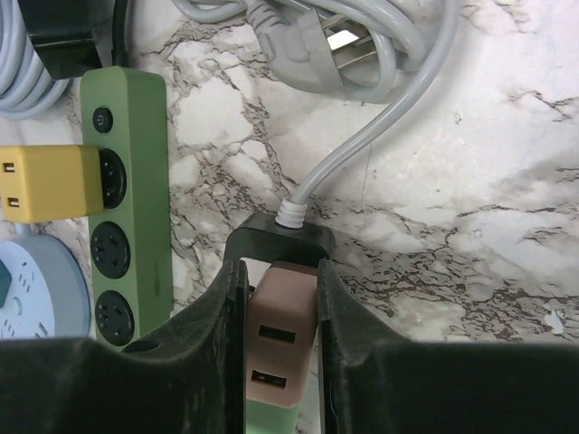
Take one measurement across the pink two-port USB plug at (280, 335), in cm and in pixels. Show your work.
Actual span ≈ 5.2 cm
Endpoints: (278, 406), (283, 263)
Apparent span = √((283 - 278)² + (406 - 263)²) = 143 px
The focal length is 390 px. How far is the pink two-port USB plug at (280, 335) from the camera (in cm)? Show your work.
Distance = focal length · actual span / apparent span = 390 · 5.2 / 143 = 14.2 cm
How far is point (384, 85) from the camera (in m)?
0.167
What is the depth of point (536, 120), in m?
0.154
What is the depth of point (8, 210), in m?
0.206
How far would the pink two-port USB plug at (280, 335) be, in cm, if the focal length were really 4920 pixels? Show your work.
Distance = focal length · actual span / apparent span = 4920 · 5.2 / 143 = 178.9 cm
